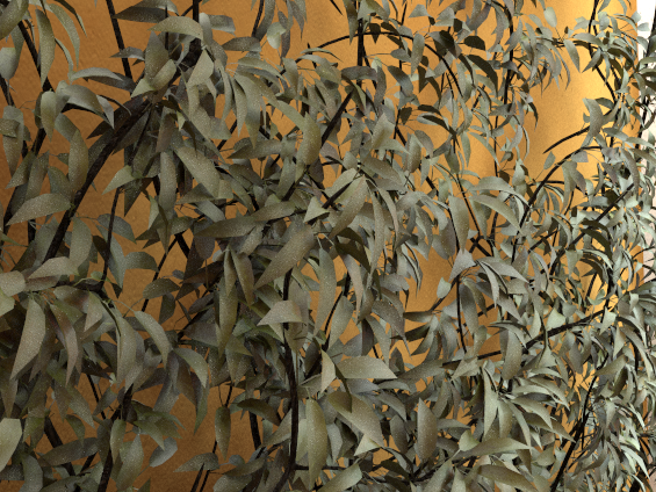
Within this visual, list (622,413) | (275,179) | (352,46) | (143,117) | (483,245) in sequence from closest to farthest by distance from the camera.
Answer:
1. (143,117)
2. (275,179)
3. (622,413)
4. (352,46)
5. (483,245)

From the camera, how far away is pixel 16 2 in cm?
105

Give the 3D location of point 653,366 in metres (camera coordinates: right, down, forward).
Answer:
(0.54, 0.20, 1.70)

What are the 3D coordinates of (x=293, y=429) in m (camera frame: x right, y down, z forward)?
(-0.04, 0.19, 1.07)

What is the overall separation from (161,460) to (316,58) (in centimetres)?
57

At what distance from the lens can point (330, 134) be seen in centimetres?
138

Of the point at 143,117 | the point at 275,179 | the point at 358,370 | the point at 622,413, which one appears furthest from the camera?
the point at 622,413

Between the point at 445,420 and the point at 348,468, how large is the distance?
471 millimetres

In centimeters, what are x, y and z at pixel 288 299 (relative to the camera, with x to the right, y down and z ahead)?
(-4, 6, 107)

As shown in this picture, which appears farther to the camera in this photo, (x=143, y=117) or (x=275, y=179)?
(x=275, y=179)

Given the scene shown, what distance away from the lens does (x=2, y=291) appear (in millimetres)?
952

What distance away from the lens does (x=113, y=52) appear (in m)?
1.50

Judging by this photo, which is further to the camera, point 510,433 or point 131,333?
point 510,433

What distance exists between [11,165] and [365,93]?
22.2 inches

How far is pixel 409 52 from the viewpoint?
145 cm

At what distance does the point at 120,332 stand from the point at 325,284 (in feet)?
0.72

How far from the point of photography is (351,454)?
4.59ft

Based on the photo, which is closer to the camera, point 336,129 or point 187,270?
point 187,270

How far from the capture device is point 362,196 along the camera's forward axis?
3.36 ft

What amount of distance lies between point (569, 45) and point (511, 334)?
880mm

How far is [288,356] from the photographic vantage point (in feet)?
3.47

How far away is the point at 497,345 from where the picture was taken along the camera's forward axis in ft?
7.59

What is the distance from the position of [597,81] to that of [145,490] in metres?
2.06
